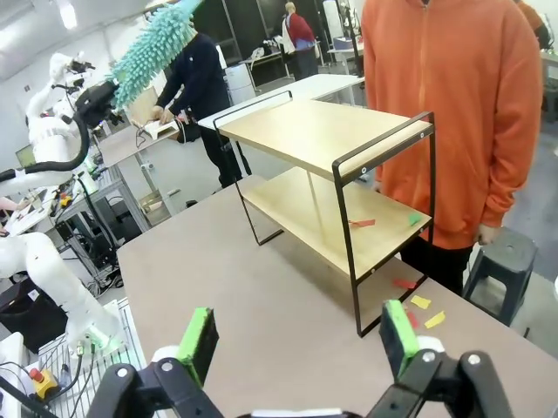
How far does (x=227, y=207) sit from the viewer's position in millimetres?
1104

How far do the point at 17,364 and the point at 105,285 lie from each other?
73.19 inches

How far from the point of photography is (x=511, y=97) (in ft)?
1.255

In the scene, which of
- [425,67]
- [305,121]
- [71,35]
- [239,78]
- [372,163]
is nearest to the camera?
[372,163]

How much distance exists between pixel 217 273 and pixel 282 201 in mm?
280

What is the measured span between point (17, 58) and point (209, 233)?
505.9 centimetres

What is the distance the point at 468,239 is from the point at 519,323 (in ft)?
3.087

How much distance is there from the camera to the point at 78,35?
377.0cm

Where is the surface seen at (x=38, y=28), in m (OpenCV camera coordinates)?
(-3.580, -2.934, 3.281)

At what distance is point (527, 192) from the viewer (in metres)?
1.824

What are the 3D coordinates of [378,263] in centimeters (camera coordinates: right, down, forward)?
(16.8, 7.0, 47.1)

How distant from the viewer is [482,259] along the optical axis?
2.976ft

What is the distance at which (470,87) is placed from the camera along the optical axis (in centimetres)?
41.5

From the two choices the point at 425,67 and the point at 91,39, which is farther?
the point at 91,39

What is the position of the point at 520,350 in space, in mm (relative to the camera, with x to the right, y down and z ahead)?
(424, 224, 382)

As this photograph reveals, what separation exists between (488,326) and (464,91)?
1.334 feet

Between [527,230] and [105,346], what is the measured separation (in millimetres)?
2325

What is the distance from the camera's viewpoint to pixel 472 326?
46.5 cm

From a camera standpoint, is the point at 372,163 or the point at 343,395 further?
the point at 343,395

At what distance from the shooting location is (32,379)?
2.433 ft

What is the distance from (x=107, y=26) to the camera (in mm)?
4017

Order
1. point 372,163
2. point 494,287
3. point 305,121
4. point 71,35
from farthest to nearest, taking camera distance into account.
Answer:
point 71,35 → point 494,287 → point 305,121 → point 372,163

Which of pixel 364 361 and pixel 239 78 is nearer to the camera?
pixel 364 361
